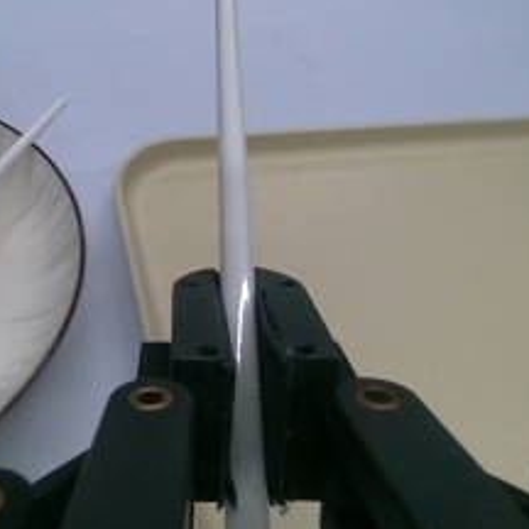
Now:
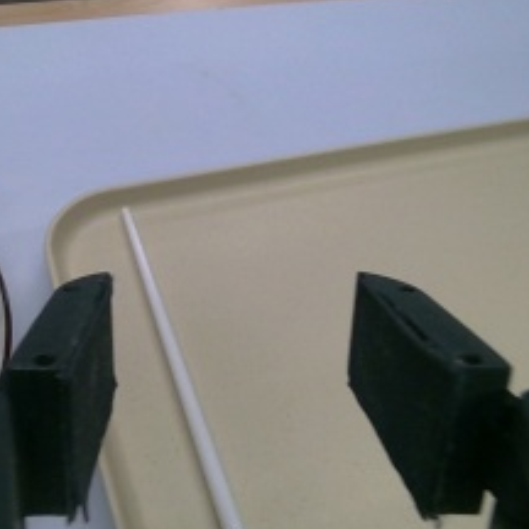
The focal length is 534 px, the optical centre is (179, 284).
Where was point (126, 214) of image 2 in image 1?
[195, 165]
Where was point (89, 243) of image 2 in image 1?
[155, 188]
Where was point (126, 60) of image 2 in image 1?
[201, 14]
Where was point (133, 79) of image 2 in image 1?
[207, 35]
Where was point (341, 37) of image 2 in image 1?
[420, 14]
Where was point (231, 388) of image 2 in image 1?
hidden
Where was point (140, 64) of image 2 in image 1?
[215, 21]
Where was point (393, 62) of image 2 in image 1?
[470, 45]
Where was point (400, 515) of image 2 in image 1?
hidden
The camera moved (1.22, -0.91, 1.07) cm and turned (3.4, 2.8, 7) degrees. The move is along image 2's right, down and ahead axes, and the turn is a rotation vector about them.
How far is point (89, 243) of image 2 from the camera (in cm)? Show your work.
Same point in image 1: (155, 188)
Lens distortion: small
Corrected for the turn = (155, 188) rotated by (-3.4, -2.8, -7) degrees = (120, 225)
Shift in x = 120 - 89 = 31 px
Pixels from centre = 120 - 179 = -59 px
Depth = (focal length * move right - pixels from centre * move ahead) / shift = (534 * 1.22 - (-59) * 1.07) / 31 = (651.48 - (-63.13)) / 31 = 714.61 / 31 = 23.1 cm
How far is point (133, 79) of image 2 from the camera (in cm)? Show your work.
Same point in image 1: (207, 35)
Lens distortion: small
Corrected for the turn = (207, 35) rotated by (-3.4, -2.8, -7) degrees = (153, 73)
Shift in x = 153 - 133 = 20 px
Pixels from centre = 153 - 179 = -26 px
Depth = (focal length * move right - pixels from centre * move ahead) / shift = (534 * 1.22 - (-26) * 1.07) / 20 = (651.48 - (-27.82)) / 20 = 679.3 / 20 = 34.0 cm
